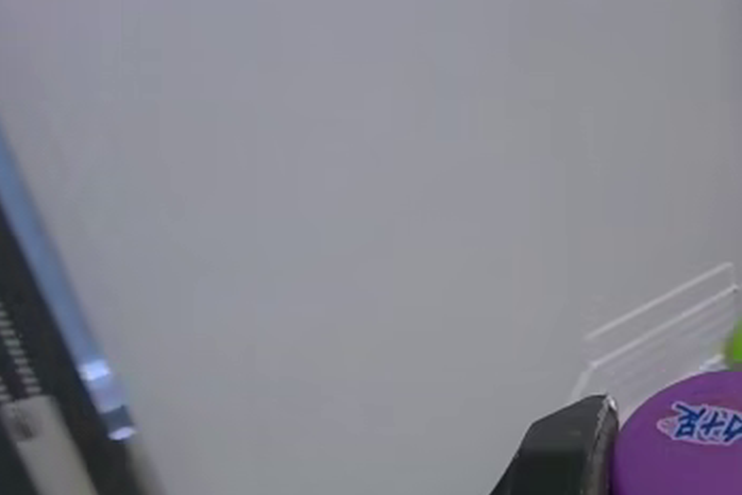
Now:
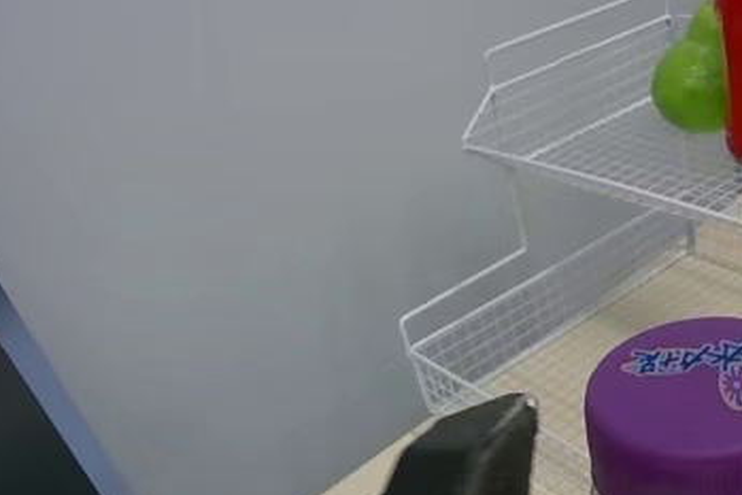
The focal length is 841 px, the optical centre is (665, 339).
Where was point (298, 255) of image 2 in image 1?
out of view
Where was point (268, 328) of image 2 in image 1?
out of view
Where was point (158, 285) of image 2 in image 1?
out of view
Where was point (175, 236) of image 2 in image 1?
out of view
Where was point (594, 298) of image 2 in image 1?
out of view
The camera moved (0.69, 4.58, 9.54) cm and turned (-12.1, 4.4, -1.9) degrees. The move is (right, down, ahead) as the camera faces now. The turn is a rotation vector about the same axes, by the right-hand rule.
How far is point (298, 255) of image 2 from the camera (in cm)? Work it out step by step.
Match in image 1: out of view, so can't triangulate
Depth by eye ≈ 65.2 cm
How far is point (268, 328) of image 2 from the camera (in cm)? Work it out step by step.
Match in image 1: out of view, so can't triangulate
Depth by eye ≈ 64.9 cm
